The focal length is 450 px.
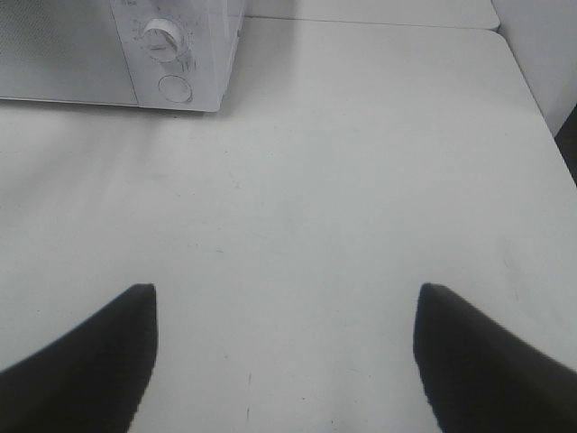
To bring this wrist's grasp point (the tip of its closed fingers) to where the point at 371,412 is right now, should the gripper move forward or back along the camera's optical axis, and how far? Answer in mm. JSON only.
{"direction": "forward", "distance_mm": 214}

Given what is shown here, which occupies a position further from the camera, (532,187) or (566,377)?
(532,187)

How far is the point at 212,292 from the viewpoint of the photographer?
1.286 feet

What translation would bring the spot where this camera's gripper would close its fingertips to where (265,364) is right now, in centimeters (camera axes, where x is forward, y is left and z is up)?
(23.3, 1.8, -9.8)

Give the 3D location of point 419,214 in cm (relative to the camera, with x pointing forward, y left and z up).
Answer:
(45.6, -13.2, -1.5)

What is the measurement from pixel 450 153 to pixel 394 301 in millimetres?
208

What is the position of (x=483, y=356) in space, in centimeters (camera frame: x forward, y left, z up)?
(8.7, -3.7, -3.0)

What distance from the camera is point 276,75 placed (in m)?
0.598

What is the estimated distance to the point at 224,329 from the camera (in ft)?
1.217

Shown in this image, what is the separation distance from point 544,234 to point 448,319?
0.406 meters

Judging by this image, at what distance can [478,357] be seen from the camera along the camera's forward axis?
0.089m

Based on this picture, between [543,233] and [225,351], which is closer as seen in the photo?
[225,351]

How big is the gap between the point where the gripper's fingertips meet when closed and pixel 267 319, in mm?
267

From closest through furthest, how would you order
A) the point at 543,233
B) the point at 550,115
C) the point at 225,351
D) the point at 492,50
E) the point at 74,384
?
the point at 74,384
the point at 225,351
the point at 543,233
the point at 550,115
the point at 492,50

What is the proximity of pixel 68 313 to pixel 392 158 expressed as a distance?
1.165 feet

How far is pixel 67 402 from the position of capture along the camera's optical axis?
0.236ft

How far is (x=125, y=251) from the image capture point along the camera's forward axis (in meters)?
0.416

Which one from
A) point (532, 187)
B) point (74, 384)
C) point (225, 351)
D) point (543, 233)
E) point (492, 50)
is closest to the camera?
point (74, 384)

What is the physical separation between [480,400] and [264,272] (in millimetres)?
324

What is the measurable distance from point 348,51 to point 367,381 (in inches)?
17.93

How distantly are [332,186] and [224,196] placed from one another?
11.3 centimetres

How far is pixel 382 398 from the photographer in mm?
341

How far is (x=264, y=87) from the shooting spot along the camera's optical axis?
0.580m

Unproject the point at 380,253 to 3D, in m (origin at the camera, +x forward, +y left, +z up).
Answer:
(0.423, -0.086, -0.051)

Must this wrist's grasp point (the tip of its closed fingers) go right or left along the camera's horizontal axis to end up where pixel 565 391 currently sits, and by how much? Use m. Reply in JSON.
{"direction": "right", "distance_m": 0.043}

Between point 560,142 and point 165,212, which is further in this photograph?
point 560,142

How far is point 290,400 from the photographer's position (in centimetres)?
33.8
